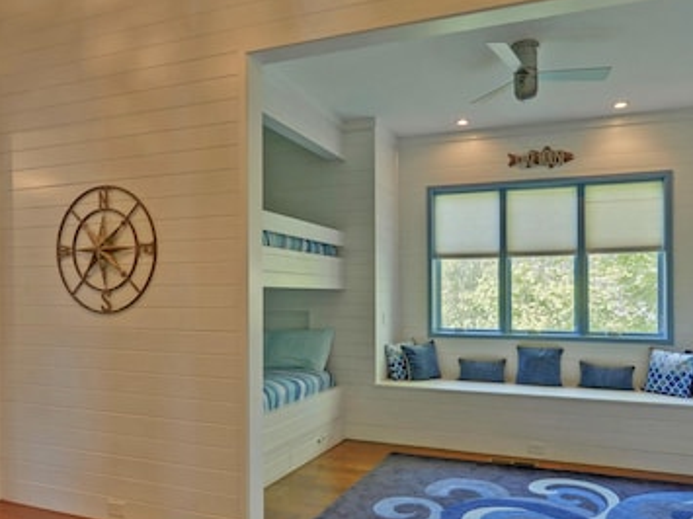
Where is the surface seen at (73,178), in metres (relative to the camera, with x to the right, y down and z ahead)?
(-1.66, -0.48, 3.44)

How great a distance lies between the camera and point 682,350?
14.0ft

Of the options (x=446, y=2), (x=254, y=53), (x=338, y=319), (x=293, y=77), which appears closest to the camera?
(x=446, y=2)

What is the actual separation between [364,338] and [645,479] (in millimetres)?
2649

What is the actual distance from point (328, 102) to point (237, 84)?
1.88 meters

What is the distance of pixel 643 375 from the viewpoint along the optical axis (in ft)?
14.3

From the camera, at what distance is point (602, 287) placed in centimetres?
469

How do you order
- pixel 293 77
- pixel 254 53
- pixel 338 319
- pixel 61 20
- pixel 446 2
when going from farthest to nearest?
pixel 338 319, pixel 293 77, pixel 61 20, pixel 254 53, pixel 446 2

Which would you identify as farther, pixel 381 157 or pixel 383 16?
pixel 381 157

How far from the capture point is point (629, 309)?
4.56 meters

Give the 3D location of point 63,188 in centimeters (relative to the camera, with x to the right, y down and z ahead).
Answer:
(-174, -42, 347)

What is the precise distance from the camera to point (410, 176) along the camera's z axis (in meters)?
5.51

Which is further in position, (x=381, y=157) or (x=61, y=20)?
(x=381, y=157)

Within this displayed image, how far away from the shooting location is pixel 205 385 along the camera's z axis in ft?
9.57

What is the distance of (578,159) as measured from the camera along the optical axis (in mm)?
4839

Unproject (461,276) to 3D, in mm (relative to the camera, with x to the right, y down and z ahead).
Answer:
(1235, 191, 5289)

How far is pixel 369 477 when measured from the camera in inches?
148

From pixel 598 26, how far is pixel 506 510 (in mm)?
3118

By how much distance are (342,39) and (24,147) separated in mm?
2257

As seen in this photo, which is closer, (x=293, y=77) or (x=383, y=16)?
(x=383, y=16)

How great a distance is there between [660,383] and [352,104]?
3636mm

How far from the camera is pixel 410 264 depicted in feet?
17.8

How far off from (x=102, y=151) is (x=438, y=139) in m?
3.23
